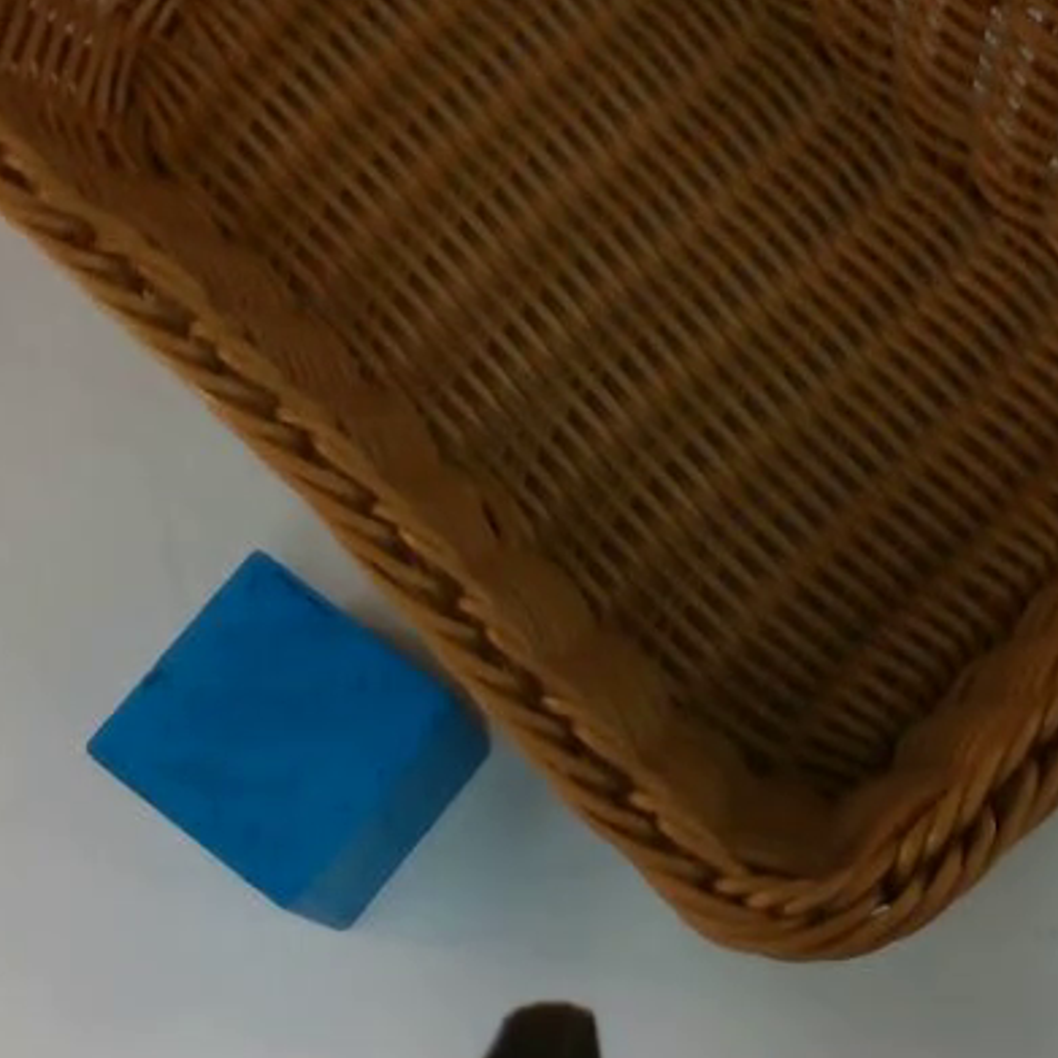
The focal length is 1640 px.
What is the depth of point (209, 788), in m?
0.301
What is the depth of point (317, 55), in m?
0.375
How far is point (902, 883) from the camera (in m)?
0.278
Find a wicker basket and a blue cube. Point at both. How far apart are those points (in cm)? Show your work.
Wicker basket: at (823, 382), depth ≈ 35.4 cm
Blue cube: at (282, 734), depth ≈ 30.3 cm
Difference in the image plane ≈ 12.7 cm
Depth difference = 35.4 − 30.3 = 5.1 cm
Straight-line distance = √(difference in the image plane² + depth difference²) = √(12.7² + 5.1²) = 13.7 cm
